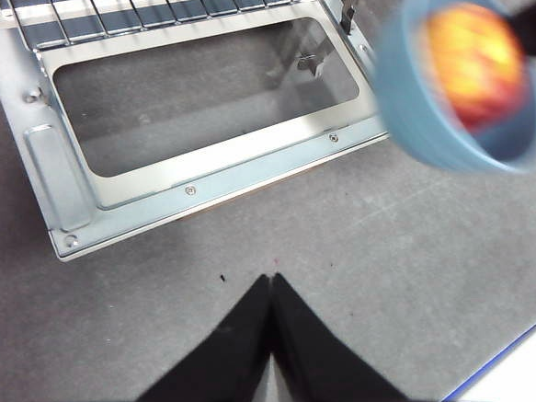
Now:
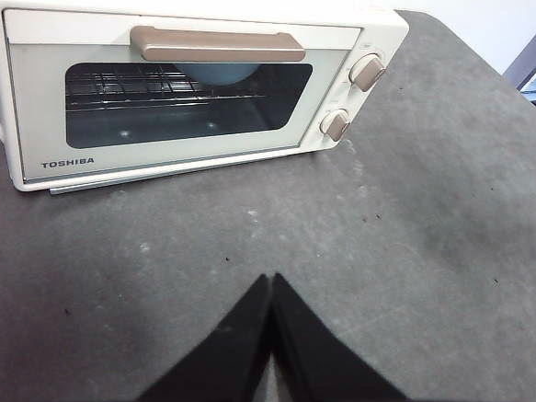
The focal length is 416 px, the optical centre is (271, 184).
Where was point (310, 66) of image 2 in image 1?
out of view
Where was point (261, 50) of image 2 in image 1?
out of view
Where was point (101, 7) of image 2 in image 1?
out of view
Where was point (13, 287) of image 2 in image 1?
out of view
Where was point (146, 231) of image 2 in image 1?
[144, 100]
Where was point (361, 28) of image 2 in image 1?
out of view
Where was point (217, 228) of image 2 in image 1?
[229, 95]
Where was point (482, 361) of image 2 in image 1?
[526, 235]
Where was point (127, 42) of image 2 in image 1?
out of view
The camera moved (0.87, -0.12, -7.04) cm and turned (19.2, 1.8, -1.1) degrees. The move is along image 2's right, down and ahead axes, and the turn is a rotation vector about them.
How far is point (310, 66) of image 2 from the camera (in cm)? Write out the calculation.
Same point in image 1: out of view, so can't triangulate
Estimated depth: about 41.5 cm
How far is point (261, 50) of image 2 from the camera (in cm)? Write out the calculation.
Same point in image 1: out of view, so can't triangulate
Estimated depth: about 32.8 cm
